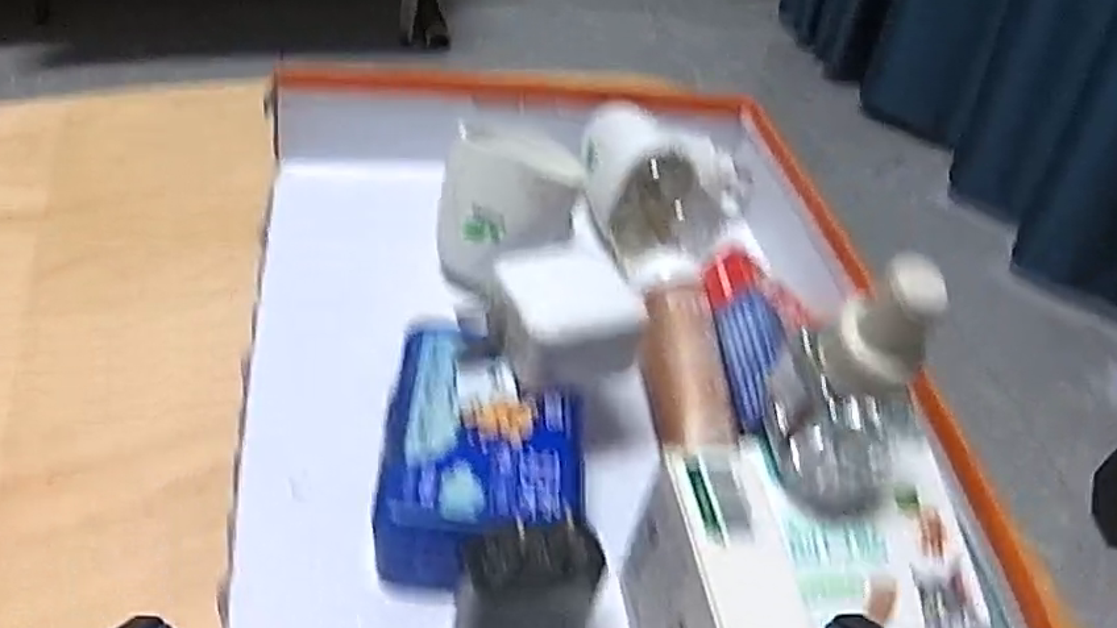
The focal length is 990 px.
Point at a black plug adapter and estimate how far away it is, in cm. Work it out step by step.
Position in the image: (528, 603)
Opposite edges: (456, 606), (594, 596)
Size in pixels = √((594 - 456)² + (606 - 596)²) = 138 px
Actual size ≈ 3.5 cm
Depth = focal length · actual size / size in pixels = 990 · 3.5 / 138 = 25.1 cm
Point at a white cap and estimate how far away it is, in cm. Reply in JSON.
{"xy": [893, 319], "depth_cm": 22.7}
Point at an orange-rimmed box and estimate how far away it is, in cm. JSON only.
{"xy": [993, 518], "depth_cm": 27.4}
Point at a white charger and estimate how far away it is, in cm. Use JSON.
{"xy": [565, 314], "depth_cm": 28.9}
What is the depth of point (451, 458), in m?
0.28
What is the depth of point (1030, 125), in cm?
120.0
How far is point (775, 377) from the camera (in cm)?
27.0
